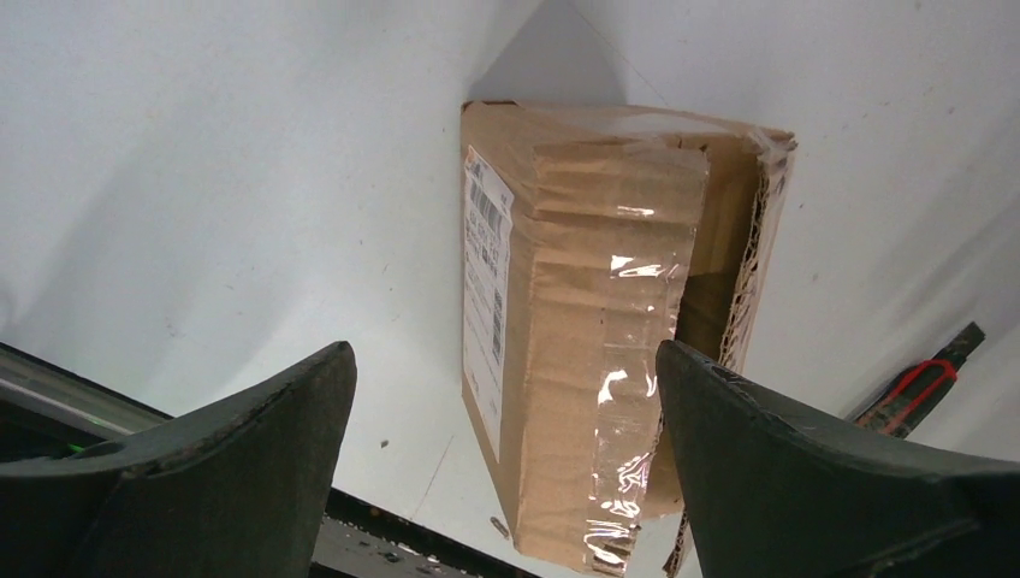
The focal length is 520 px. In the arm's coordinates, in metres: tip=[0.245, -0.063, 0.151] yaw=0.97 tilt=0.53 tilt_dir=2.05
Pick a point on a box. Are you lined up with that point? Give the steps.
Box: at (624, 195)
Going straight down, the gripper lands at: (434, 217)
Offset right in the image ≈ 0.039 m
Offset up in the image ≈ 0.041 m
Image right, in the arm's axes = (cos(yaw), sin(yaw)) = (cos(0.97), sin(0.97)) = (0.565, 0.825)
Image up, in the arm's axes = (-sin(yaw), cos(yaw)) = (-0.825, 0.565)
Move = offset right · image right + offset up · image up = 0.039 · (0.565, 0.825) + 0.041 · (-0.825, 0.565) = (-0.012, 0.055) m
Goal = tip + move = (0.245, -0.063) + (-0.012, 0.055) = (0.233, -0.008) m
Length of the move = √((-0.012)² + 0.055²) = 0.056 m
Lined up (within 0.02 m)? 0.056 ≥ 0.02, so no
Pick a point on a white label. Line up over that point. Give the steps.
White label: at (486, 192)
Going straight down, the gripper lands at: (434, 217)
Offset right in the image ≈ 0.013 m
Offset up in the image ≈ 0.029 m
Image right, in the arm's axes = (cos(yaw), sin(yaw)) = (cos(0.97), sin(0.97)) = (0.565, 0.825)
Image up, in the arm's axes = (-sin(yaw), cos(yaw)) = (-0.825, 0.565)
Move = offset right · image right + offset up · image up = 0.013 · (0.565, 0.825) + 0.029 · (-0.825, 0.565) = (-0.017, 0.027) m
Goal = tip + move = (0.245, -0.063) + (-0.017, 0.027) = (0.228, -0.036) m
Length of the move = √((-0.017)² + 0.027²) = 0.032 m
Lined up before moving (within 0.02 m)? 0.032 ≥ 0.02, so no
